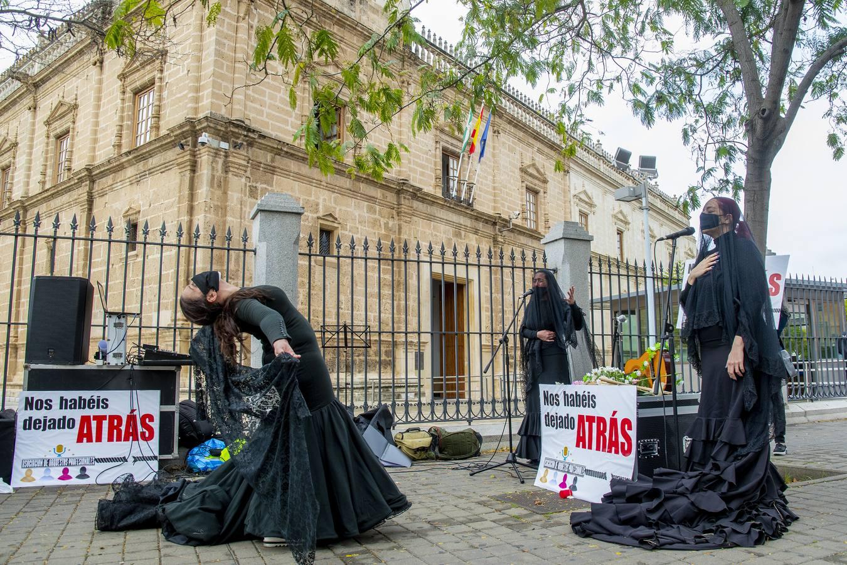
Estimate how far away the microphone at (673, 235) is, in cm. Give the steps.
Opposite edges: (656, 240), (695, 229)
Physical size parallel to the image plane ≈ 30.4 cm
Size in pixels = √((695 − 656)² + (240 − 229)²) = 41 px
Focal length ≈ 610 px
Distance = focal length × physical size / size in pixels = 610 × 30.4 / 41 = 452.3 cm
